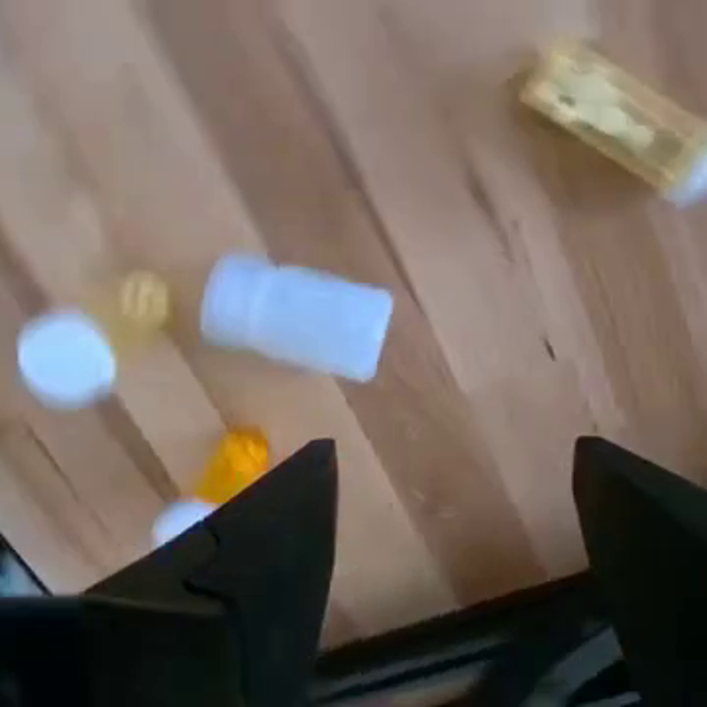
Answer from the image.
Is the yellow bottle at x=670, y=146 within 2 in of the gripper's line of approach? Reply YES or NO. NO.
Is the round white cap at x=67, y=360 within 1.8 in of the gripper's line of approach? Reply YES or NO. NO.
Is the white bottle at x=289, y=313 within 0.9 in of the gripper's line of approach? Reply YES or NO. NO.
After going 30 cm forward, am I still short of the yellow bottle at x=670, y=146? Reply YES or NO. NO.
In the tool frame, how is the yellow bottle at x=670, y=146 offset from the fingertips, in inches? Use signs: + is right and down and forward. (3.1, -1.8, 5.0)
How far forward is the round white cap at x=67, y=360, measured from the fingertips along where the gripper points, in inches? 3.1
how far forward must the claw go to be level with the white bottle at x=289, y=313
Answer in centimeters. 8.5
